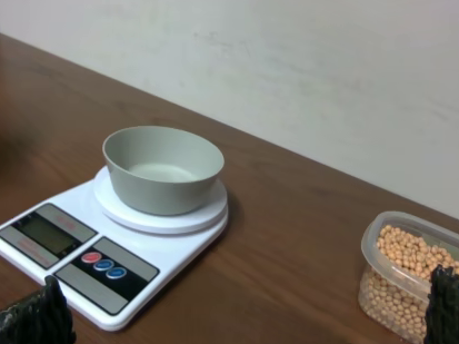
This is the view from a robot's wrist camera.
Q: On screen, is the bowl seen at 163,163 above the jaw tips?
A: Yes.
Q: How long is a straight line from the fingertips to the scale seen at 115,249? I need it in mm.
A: Approximately 253 millimeters.
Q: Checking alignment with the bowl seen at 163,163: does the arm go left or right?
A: I'm going with left.
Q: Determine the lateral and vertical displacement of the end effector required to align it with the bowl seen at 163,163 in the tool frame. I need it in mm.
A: In the gripper's frame, pointing the fingers straight at the bowl seen at 163,163 calls for a shift of 91 millimeters left and 78 millimeters down.
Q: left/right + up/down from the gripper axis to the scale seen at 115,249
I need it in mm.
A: Move the gripper 113 millimeters left and 114 millimeters down.
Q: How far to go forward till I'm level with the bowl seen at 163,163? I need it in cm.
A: It's 31.6 centimeters.
